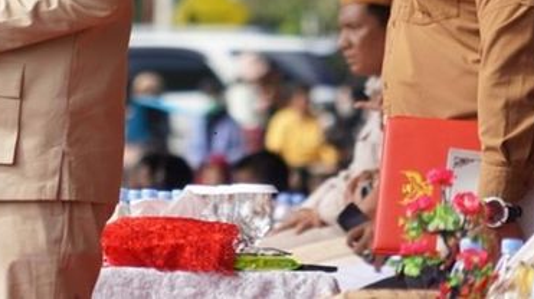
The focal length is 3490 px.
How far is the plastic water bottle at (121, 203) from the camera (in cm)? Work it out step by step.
Edges: (126, 187), (114, 220)
Real size: about 10.6 cm
Size in the image = sqrt((126 - 114)^2 + (220 - 187)^2) = 35 px
Distance = focal length * real size / size in the image = 3490 * 10.6 / 35 = 1057.0 cm
